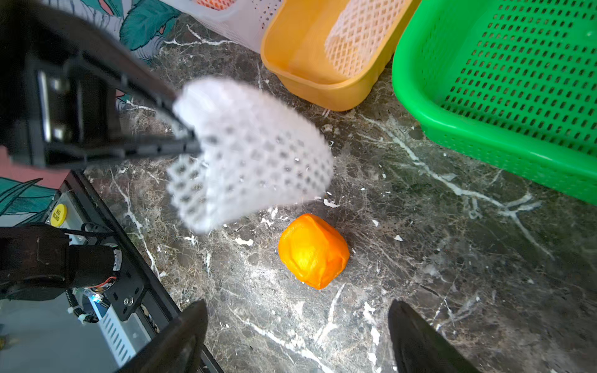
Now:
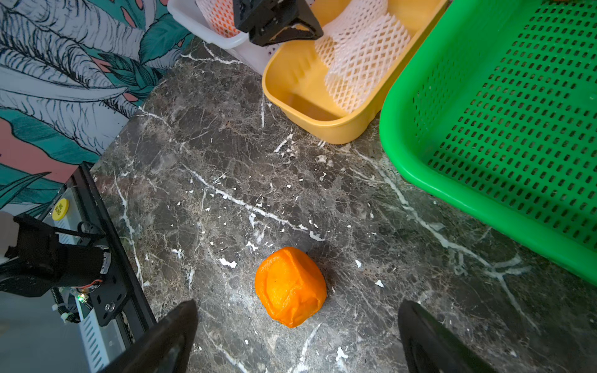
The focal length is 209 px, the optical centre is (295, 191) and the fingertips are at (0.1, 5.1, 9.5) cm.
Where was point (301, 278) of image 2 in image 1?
[325, 238]
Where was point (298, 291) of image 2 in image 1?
[324, 251]
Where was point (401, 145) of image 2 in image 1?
[416, 91]
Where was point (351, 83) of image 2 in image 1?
[354, 43]
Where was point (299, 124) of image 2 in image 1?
[301, 95]
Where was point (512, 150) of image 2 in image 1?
[516, 94]
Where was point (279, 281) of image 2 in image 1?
[304, 245]
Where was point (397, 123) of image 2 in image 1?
[410, 71]
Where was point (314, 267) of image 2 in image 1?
[334, 230]
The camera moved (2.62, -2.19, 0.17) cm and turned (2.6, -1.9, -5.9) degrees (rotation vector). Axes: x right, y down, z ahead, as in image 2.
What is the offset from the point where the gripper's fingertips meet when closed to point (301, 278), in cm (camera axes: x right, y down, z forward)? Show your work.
Same point in image 1: (325, 238)
Lens distortion: small
With the camera's turn undone = (325, 238) rotated by (-2.6, 1.9, 5.9) degrees = (327, 252)
Parallax in x = 327 − 301 = 26 px
Pixels from centre = 327 − 295 = 32 px
Depth = (focal length × move right − pixels from centre × move ahead) / parallax = (209 × 2.62 − 32 × 0.17) / 26 = (547.58 − 5.44) / 26 = 542.14 / 26 = 20.9 cm
Right of the camera ≈ 0.6 cm
Down from the camera ≈ 8.0 cm
Offset = (right, down, depth) − fingertips = (0.6, 8.0, 20.9) − (0.1, 5.1, 9.5) = (0.5, 2.9, 11.4) cm
Between the fingers? no
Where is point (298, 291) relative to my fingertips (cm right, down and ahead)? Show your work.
Same point in image 1: (324, 251)
Lens distortion: small
With the camera's turn undone = (324, 251) rotated by (-2.6, 1.9, 5.9) degrees = (325, 265)
Parallax in x = 325 − 298 = 27 px
Pixels from centre = 325 − 295 = 30 px
Depth = (focal length × move right − pixels from centre × move ahead) / parallax = (209 × 2.62 − 30 × 0.17) / 27 = (547.58 − 5.1) / 27 = 542.48 / 27 = 20.1 cm
Right of the camera ≈ 0.3 cm
Down from the camera ≈ 9.0 cm
Offset = (right, down, depth) − fingertips = (0.3, 9.0, 20.1) − (0.1, 5.1, 9.5) = (0.2, 3.9, 10.6) cm
Between the fingers? no
